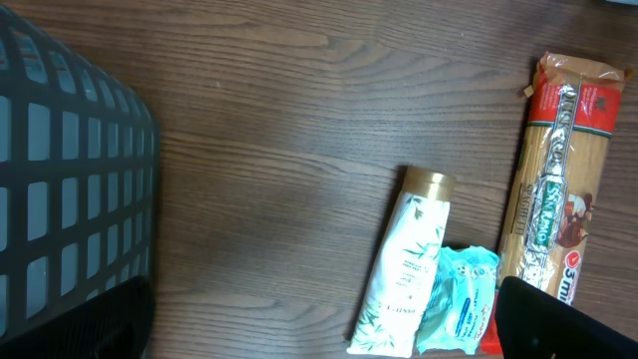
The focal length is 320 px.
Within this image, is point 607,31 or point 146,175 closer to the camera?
point 146,175

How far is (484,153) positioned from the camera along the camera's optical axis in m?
0.351

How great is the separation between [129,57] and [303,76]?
6.88 inches

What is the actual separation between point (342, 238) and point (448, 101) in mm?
185

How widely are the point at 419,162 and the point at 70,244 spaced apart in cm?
30.3

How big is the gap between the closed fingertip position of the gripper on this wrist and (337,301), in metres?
0.278

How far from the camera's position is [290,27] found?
0.327 m

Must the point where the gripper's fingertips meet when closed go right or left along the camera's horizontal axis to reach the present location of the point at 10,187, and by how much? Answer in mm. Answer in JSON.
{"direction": "left", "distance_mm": 129}

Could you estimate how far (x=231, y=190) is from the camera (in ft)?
1.106

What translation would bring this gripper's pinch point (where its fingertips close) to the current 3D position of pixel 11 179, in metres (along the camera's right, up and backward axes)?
(-0.128, 0.034, -0.039)

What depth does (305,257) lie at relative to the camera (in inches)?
13.69

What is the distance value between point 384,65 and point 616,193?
0.996 ft

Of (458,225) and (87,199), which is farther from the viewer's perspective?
(458,225)

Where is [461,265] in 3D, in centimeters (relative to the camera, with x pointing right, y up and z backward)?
(14.2, -8.6, -32.7)

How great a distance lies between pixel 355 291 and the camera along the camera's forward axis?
13.95 inches

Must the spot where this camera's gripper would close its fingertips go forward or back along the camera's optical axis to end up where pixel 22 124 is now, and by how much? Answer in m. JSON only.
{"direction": "forward", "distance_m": 0.042}

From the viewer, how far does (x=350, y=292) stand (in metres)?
0.354

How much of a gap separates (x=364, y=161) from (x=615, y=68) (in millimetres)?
269

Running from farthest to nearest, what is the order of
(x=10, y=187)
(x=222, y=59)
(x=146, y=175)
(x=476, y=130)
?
(x=476, y=130) → (x=222, y=59) → (x=146, y=175) → (x=10, y=187)

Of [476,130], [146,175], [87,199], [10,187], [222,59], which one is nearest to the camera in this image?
[10,187]

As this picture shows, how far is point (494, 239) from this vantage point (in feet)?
1.180

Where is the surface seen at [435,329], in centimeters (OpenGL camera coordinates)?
(11.8, -15.4, -33.3)

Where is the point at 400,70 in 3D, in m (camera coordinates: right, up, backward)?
(0.083, 0.115, -0.338)

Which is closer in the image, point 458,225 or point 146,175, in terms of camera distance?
point 146,175

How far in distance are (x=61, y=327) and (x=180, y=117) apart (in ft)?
0.959

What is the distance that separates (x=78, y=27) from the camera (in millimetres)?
315

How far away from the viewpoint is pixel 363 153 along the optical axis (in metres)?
0.342
